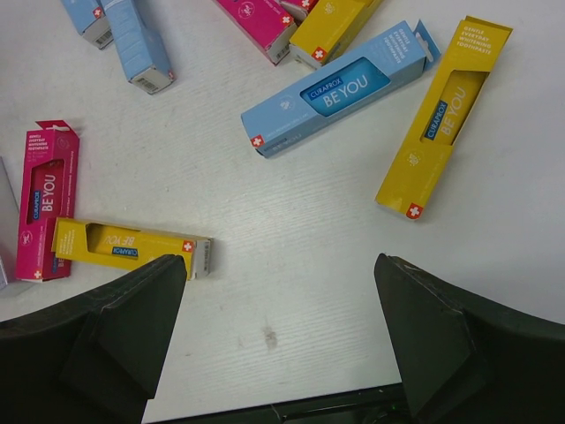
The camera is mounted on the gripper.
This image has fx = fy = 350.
- the surface at (460, 274) distance from lens: 279 mm
- closer: the surface at (508, 104) or the surface at (61, 276): the surface at (508, 104)
- the surface at (61, 276) to the surface at (318, 169) dist: 296 mm
- the surface at (318, 169) z distance from camera: 318 mm
- the surface at (508, 104) ↔ the surface at (59, 386) distance: 335 mm
- range to the surface at (417, 141): 262 mm
- camera depth of the surface at (59, 386): 67 mm
